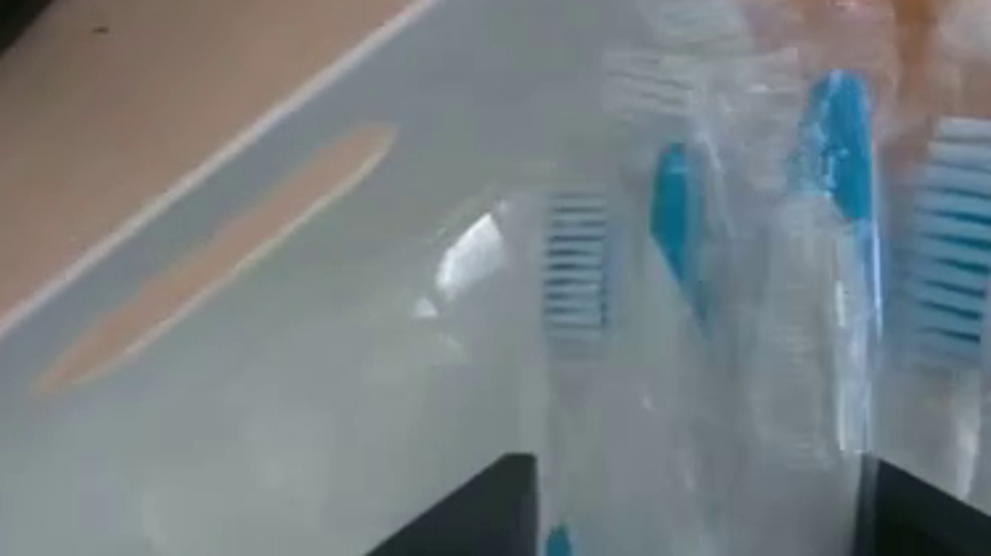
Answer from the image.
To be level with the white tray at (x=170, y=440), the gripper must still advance 5.3 centimeters.
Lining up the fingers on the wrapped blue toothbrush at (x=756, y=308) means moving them 0.5 centimeters to the right and 2.6 centimeters up.
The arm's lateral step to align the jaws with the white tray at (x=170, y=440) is 9.9 centimeters to the left.
